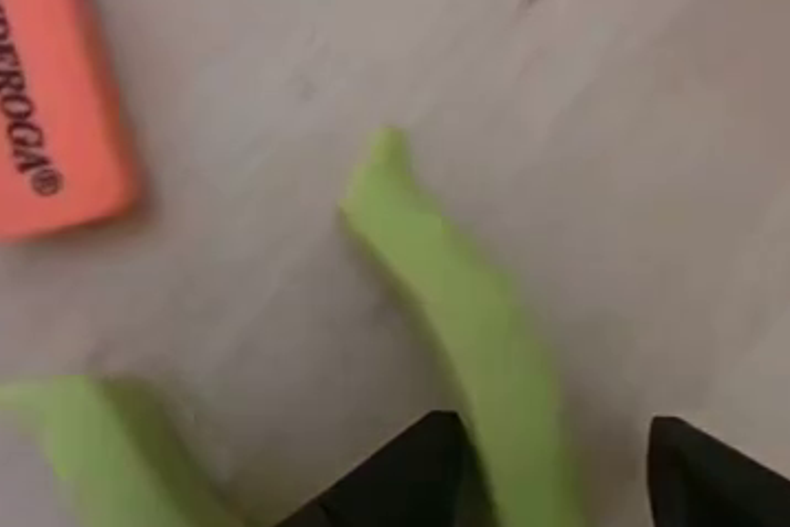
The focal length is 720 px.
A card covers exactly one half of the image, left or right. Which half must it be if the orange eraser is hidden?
left
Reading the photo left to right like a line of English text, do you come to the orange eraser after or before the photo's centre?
before
